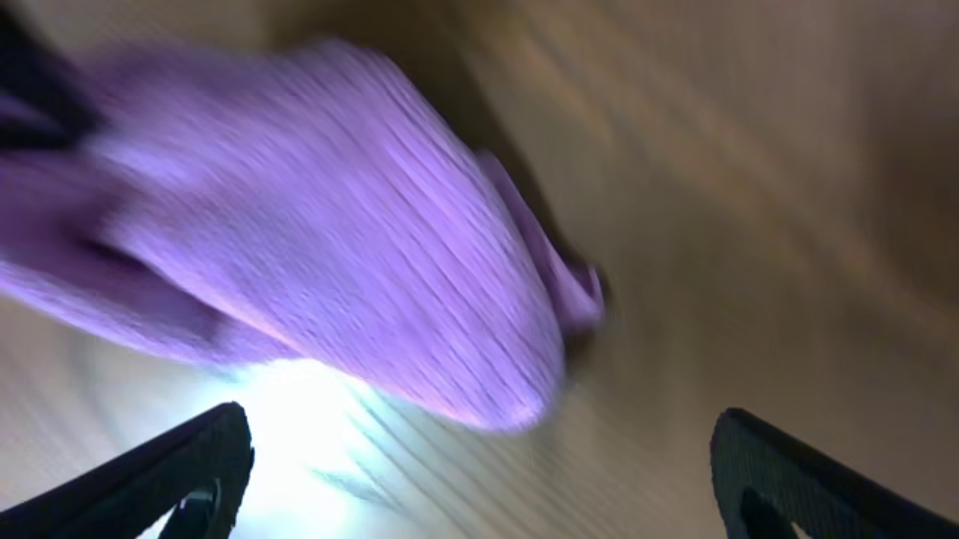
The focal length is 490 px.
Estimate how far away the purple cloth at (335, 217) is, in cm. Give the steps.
Real span ≈ 19.9 cm
Edges: (38, 151), (595, 276)
Span in the image = √((595 - 38)² + (276 - 151)²) = 571 px
Distance = focal length · real span / span in the image = 490 · 19.9 / 571 = 17.1 cm
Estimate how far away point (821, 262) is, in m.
0.187
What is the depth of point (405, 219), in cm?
18.6
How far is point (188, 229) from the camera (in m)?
0.178
